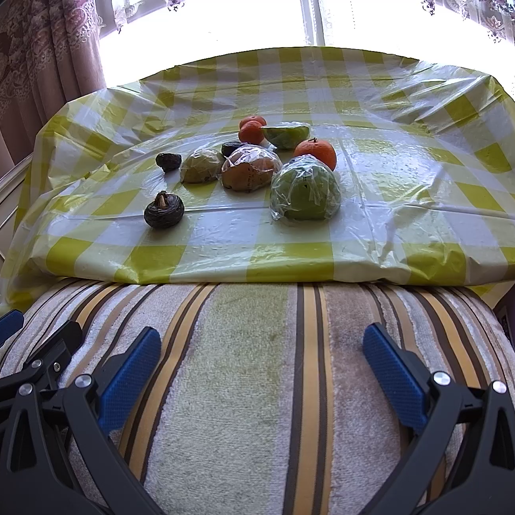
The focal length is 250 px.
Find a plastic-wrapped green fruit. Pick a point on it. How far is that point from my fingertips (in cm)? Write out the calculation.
Where the fingertips would meet: at (264, 329), depth ≈ 12.9 cm
Plastic-wrapped green fruit: at (304, 192), depth ≈ 18.1 cm
Ahead = object depth - fingertip depth = 18.1 - 12.9 = 5.2 cm
Right of the fingertips ≈ 3.1 cm
Down from the fingertips ≈ -9.0 cm
Distance = √(ahead² + right² + down²) = √(5.2² + 3.1² + (-9.0)²) = 10.8 cm
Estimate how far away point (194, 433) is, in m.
0.079
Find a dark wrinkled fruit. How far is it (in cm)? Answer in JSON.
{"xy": [165, 211], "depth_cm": 20.4}
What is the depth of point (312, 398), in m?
0.090
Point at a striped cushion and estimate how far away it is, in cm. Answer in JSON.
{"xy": [262, 408], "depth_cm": 8.8}
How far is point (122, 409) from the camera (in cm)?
6.6
